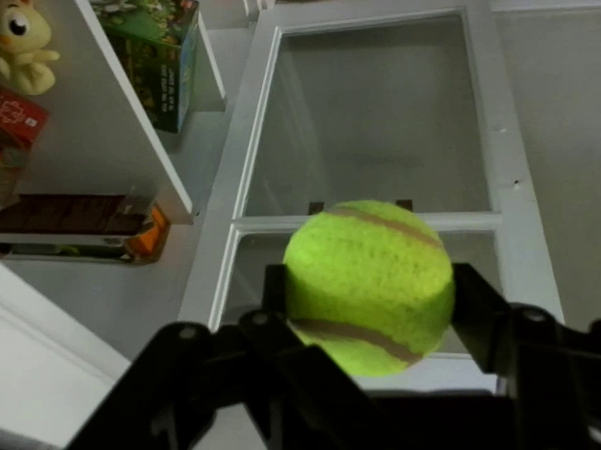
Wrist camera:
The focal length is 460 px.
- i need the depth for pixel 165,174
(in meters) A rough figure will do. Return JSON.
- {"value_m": 0.68}
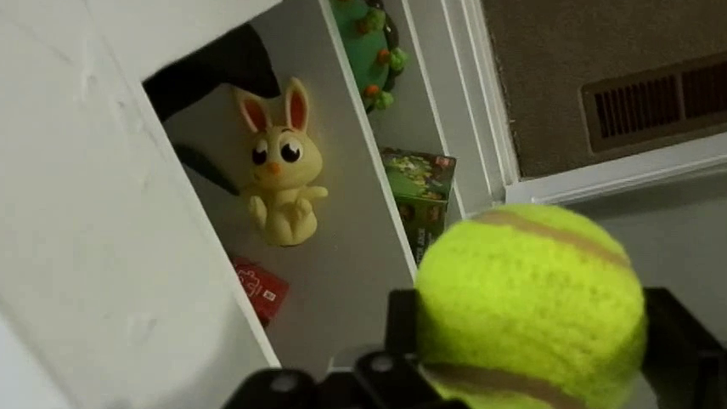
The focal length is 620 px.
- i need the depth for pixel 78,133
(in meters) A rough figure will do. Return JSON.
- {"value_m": 0.15}
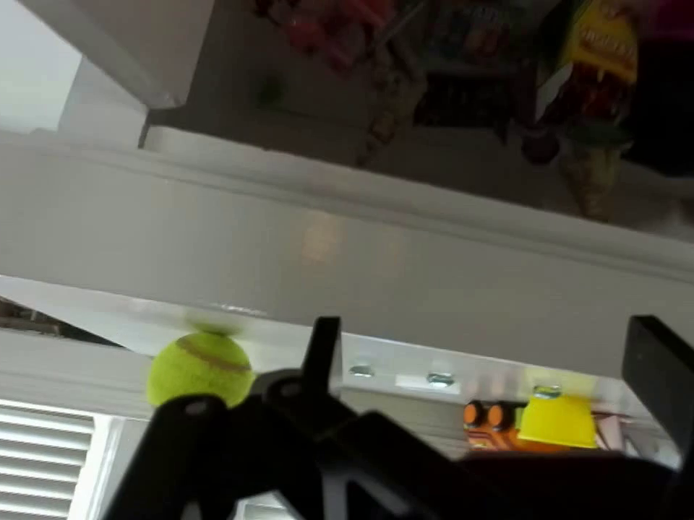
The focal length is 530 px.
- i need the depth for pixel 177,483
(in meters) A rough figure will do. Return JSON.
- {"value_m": 0.09}
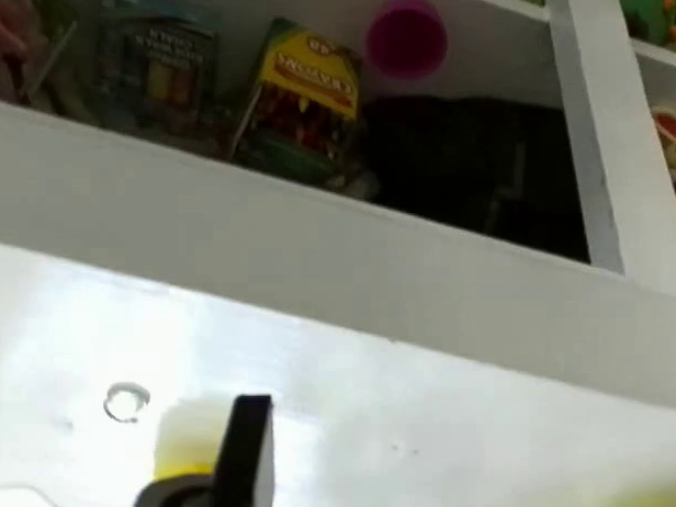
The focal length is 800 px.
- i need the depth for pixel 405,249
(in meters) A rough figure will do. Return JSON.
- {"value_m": 0.33}
